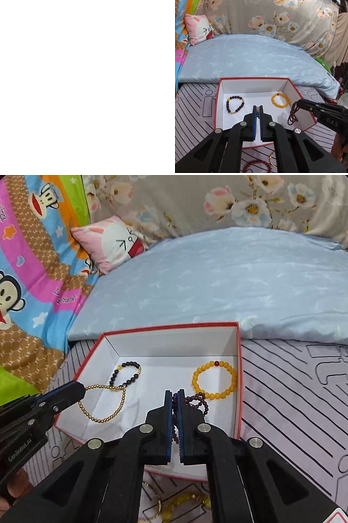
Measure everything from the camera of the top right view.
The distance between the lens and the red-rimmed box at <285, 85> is 299 millimetres.
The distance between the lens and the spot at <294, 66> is 466 millimetres.
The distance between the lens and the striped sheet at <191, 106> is 177 millimetres.
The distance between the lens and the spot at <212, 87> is 254 millimetres.
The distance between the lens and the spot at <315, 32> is 757 millimetres.
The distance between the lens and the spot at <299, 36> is 886 millimetres.
